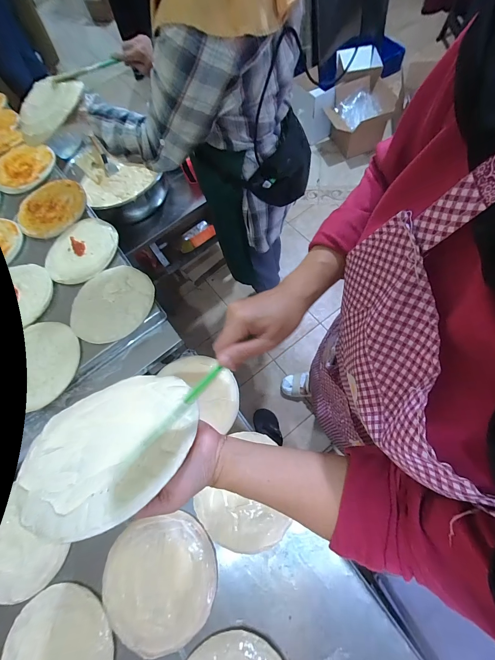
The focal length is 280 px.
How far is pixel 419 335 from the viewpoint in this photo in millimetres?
198

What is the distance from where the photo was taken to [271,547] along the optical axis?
51.6cm

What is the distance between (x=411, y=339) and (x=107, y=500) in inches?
11.37

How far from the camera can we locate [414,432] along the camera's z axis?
16.9cm

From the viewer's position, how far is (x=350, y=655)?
17.89 inches

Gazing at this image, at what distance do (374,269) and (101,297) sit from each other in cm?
63.3

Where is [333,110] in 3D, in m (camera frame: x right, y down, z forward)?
(0.524, -1.335, 1.728)

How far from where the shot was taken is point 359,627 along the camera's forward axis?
47.1 centimetres

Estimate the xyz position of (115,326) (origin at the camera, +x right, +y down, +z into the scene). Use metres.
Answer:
(-0.294, -0.007, 0.633)

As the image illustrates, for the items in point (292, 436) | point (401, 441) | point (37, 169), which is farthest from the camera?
point (292, 436)

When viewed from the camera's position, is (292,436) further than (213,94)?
Yes

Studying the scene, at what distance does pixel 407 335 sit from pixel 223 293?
1392 millimetres

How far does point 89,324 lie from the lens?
25.36 inches

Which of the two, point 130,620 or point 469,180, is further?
point 130,620

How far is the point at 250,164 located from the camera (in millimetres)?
658

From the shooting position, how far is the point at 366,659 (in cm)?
45.2

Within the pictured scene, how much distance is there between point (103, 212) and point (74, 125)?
0.343 metres

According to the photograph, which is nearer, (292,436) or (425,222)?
(425,222)

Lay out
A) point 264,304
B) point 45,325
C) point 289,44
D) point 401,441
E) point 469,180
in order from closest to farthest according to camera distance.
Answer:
point 469,180, point 401,441, point 264,304, point 289,44, point 45,325

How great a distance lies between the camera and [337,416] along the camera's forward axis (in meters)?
0.513

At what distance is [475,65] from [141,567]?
2.509 ft

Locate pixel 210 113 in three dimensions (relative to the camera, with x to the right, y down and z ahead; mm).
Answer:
(-68, -398, 522)

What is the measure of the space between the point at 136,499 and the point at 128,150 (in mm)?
731
